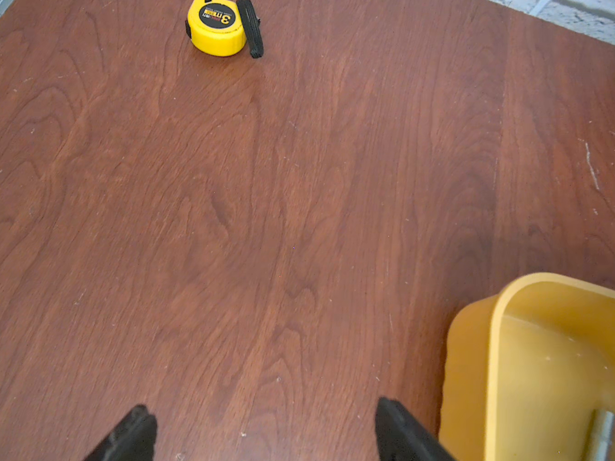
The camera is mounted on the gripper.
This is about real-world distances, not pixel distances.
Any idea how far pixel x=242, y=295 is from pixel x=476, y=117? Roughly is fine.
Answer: 30 cm
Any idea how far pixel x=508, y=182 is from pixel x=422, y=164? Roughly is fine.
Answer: 9 cm
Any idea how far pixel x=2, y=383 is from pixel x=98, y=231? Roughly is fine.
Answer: 12 cm
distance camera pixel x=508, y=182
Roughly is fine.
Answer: 34 cm
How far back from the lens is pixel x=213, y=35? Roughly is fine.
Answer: 29 cm
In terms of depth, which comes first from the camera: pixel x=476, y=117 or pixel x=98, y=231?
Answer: Pixel x=98, y=231
